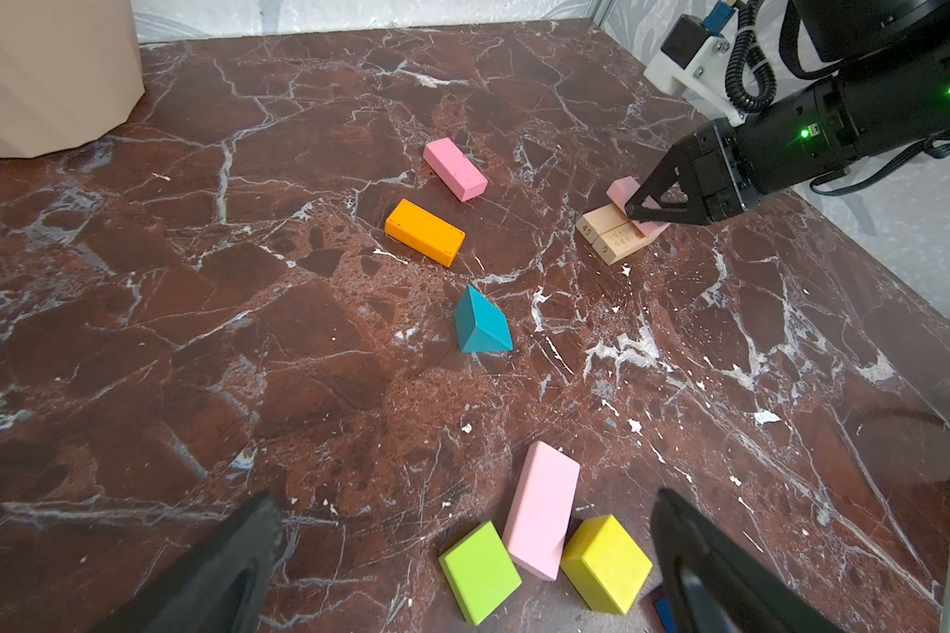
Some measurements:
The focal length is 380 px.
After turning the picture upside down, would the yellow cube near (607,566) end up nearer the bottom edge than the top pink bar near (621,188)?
No
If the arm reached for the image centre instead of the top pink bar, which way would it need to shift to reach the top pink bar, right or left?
Right
